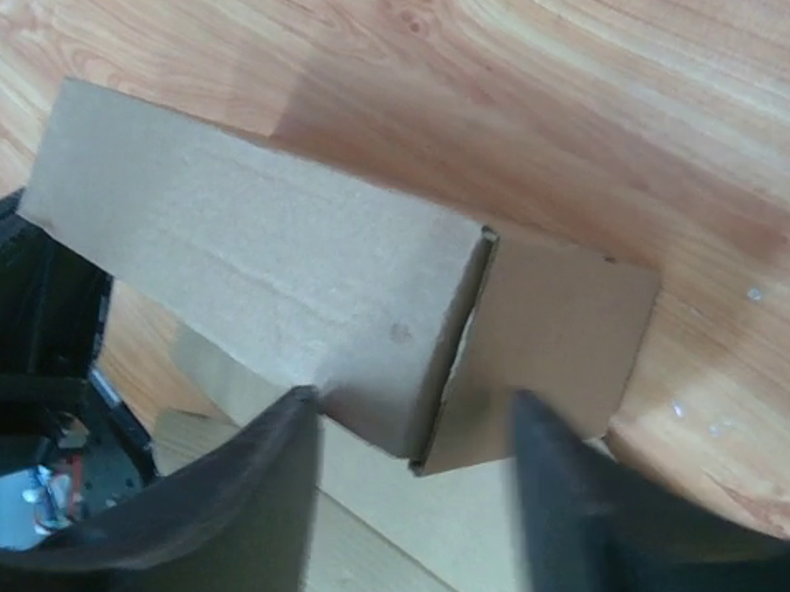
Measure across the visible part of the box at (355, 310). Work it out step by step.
Physical span: about 19.9 cm
Opposite edges: (23, 197), (619, 400)
Span in the image = sqrt((619 - 23)^2 + (400 - 197)^2) = 630 px
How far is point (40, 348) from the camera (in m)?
0.248
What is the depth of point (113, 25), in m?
0.373
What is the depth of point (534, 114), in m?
0.222
